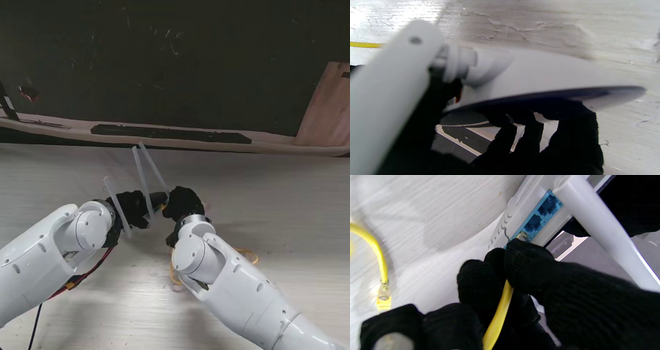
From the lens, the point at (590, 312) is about 4.9cm away.
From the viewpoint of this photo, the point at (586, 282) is 5.5cm away.
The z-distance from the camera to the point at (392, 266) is 15.3cm.
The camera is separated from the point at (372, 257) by 13.0cm.
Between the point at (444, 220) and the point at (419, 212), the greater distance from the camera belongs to the point at (444, 220).
